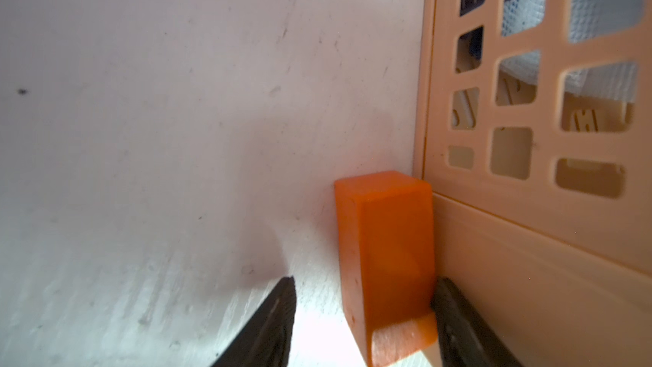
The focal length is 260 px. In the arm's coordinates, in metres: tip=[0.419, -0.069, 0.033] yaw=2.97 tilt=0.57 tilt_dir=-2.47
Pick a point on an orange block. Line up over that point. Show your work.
Orange block: at (387, 240)
Where the gripper would land: (361, 292)
Error right in the image ≈ 0.007 m
Error up in the image ≈ 0.020 m
Image right, in the arm's axes = (cos(yaw), sin(yaw)) = (cos(2.97), sin(2.97)) = (-0.985, 0.171)
Image up, in the arm's axes = (-sin(yaw), cos(yaw)) = (-0.171, -0.985)
Move = error right × image right + error up × image up = 0.007 × (-0.985, 0.171) + 0.020 × (-0.171, -0.985) = (-0.010, -0.019) m
Target = tip + move = (0.419, -0.069) + (-0.010, -0.019) = (0.409, -0.088) m
Distance to move = √((-0.010)² + (-0.019)²) = 0.021 m
Already lined up (within 0.02 m)? 0.021 ≥ 0.02, so no
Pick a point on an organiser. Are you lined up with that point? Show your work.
Organiser: at (549, 260)
Where the gripper would land: (361, 292)
Error right in the image ≈ 0.031 m
Error up in the image ≈ 0.026 m
Image right, in the arm's axes = (cos(yaw), sin(yaw)) = (cos(2.97), sin(2.97)) = (-0.985, 0.171)
Image up, in the arm's axes = (-sin(yaw), cos(yaw)) = (-0.171, -0.985)
Move = error right × image right + error up × image up = 0.031 × (-0.985, 0.171) + 0.026 × (-0.171, -0.985) = (-0.035, -0.020) m
Target = tip + move = (0.419, -0.069) + (-0.035, -0.020) = (0.384, -0.089) m
Distance to move = √((-0.035)² + (-0.020)²) = 0.040 m
Lined up (within 0.02 m)? 0.040 ≥ 0.02, so no
